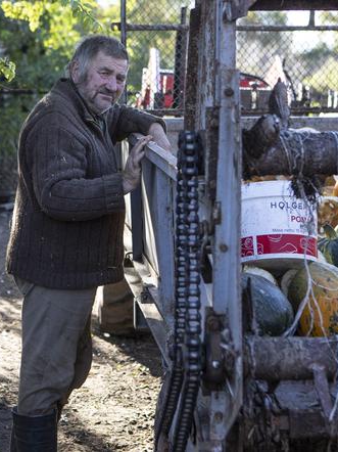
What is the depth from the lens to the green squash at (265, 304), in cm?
371.7
